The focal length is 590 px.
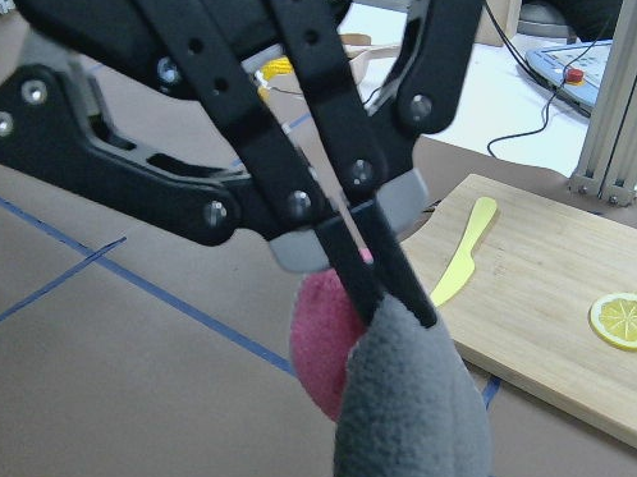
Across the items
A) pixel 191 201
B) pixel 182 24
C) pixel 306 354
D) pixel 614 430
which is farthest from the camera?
pixel 614 430

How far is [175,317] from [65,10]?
434mm

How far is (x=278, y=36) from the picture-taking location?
0.14 metres

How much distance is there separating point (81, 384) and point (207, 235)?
382 millimetres

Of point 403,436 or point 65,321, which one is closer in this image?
point 403,436

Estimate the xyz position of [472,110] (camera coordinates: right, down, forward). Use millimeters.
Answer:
(279, -232, 1060)

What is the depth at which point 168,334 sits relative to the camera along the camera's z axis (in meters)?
0.53

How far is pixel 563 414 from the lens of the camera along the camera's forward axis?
44.6 cm

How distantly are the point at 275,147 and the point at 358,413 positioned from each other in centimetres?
7.2

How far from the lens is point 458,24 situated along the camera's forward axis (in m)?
0.14

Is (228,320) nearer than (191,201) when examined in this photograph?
No

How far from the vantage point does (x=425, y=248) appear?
1.899 ft

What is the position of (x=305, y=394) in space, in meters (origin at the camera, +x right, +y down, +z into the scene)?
(-0.011, 0.123, 0.470)

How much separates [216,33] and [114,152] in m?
0.04

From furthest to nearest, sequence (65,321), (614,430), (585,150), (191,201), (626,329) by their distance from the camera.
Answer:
1. (585,150)
2. (65,321)
3. (626,329)
4. (614,430)
5. (191,201)

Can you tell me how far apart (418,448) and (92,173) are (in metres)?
0.11

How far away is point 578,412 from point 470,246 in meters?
0.19

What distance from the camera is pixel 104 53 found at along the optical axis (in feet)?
0.45

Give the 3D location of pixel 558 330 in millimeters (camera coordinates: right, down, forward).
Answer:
(201, 77, 492)

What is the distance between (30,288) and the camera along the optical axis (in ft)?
1.90

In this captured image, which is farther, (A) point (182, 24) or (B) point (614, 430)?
(B) point (614, 430)

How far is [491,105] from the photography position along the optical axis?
1.07 m

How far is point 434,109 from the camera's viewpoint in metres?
0.15
